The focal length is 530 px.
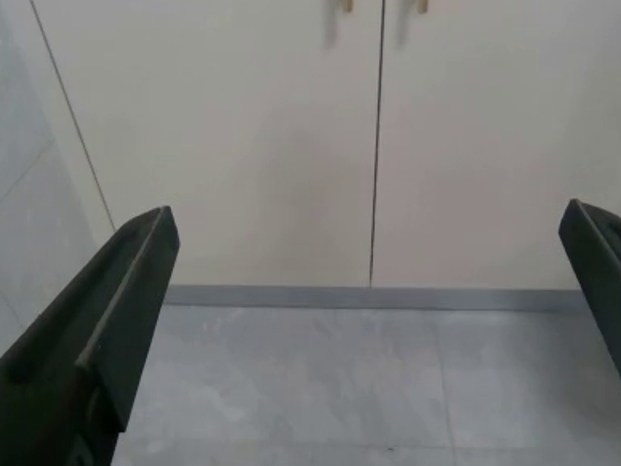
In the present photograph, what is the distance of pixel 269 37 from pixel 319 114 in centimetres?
11.7

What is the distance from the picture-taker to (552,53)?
0.625 m

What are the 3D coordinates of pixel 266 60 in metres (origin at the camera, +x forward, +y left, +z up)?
(0.650, 0.053, 0.213)

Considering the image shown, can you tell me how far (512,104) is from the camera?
2.201 feet

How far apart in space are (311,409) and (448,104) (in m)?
0.531

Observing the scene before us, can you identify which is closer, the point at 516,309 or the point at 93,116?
the point at 93,116

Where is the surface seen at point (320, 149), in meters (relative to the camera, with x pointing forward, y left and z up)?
(0.731, -0.015, 0.116)

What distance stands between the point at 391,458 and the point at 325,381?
0.171 m

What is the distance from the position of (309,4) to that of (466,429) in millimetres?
674

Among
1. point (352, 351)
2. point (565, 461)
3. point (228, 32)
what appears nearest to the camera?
point (228, 32)

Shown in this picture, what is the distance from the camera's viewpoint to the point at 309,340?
96.8 cm

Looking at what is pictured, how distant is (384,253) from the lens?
859 millimetres

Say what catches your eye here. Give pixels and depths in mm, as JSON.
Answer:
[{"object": "closed cupboard doors", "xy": [389, 95], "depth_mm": 672}]

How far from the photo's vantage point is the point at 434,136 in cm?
70.9

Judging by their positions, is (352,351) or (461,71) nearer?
(461,71)

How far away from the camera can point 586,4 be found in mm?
586

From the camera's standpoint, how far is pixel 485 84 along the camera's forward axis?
25.78 inches

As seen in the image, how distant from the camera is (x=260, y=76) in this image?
664mm
